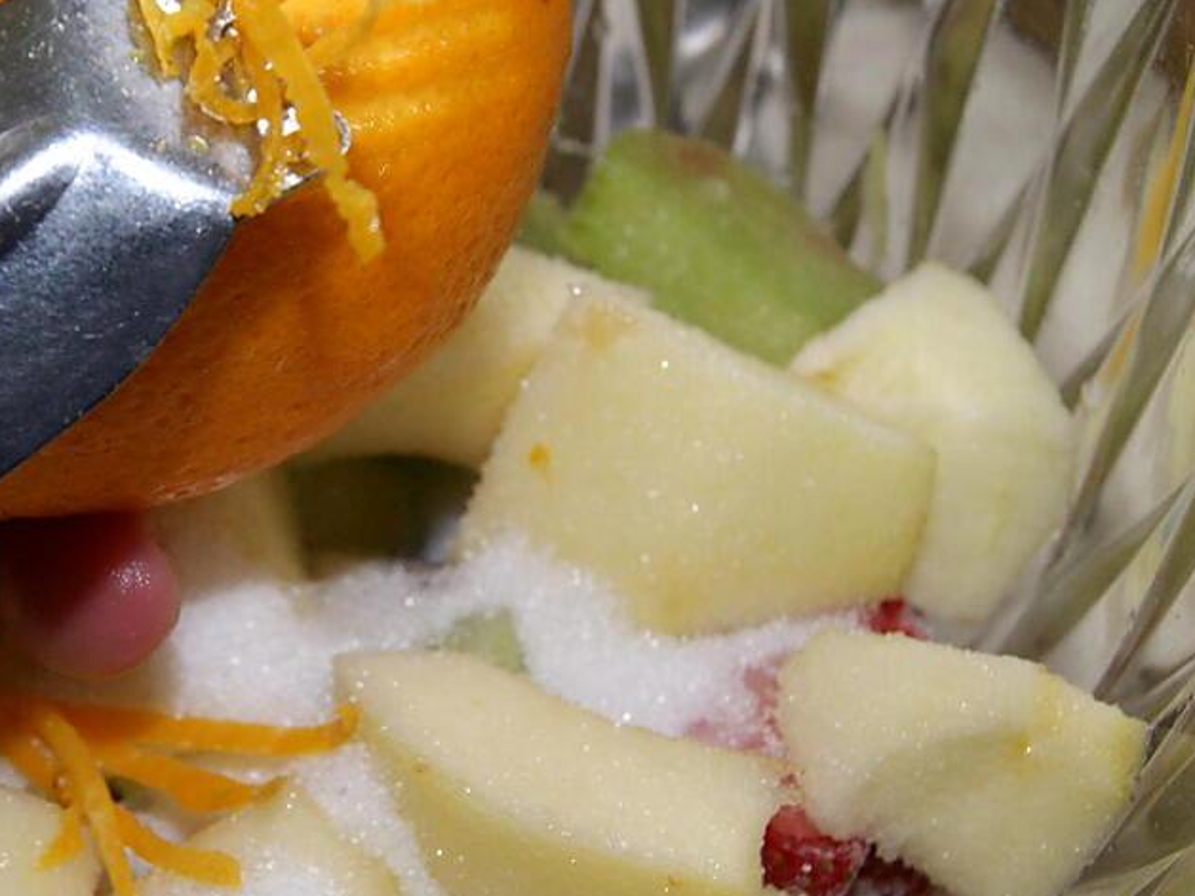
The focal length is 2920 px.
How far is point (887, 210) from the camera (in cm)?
32.3
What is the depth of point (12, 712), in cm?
27.7
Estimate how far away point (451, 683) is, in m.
0.265
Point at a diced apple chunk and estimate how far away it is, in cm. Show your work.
Pixel: (699, 476)
Endpoints: (507, 427), (918, 535)
Size in pixels = sqrt((918 - 507)**2 + (535 - 427)**2) = 425 px
Physical size ~ 4.1 cm
Depth = focal length * physical size / size in pixels = 2920 * 4.1 / 425 = 28.2 cm
